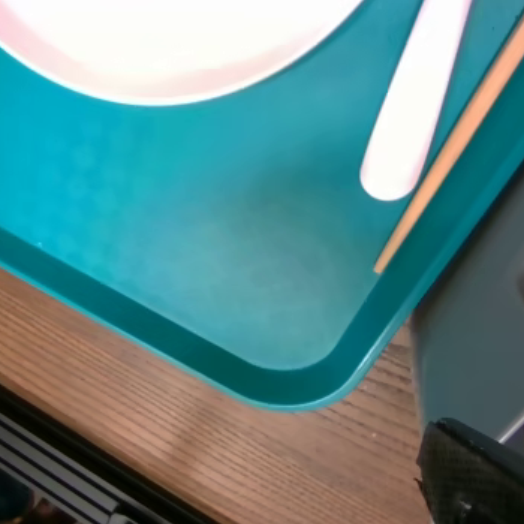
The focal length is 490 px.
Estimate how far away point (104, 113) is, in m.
0.233
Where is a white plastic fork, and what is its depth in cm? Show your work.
Pixel: (409, 108)
Endpoints: (388, 87), (442, 103)
Apparent size = sqrt((442 - 388)^2 + (103 - 87)^2) = 56 px
Actual size ≈ 2.0 cm
Distance from the camera = focal length * actual size / apparent size = 490 * 2.0 / 56 = 17.5 cm
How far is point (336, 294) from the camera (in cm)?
22.6
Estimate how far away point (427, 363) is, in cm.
18.1
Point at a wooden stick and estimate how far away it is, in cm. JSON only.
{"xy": [461, 139], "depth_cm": 17.7}
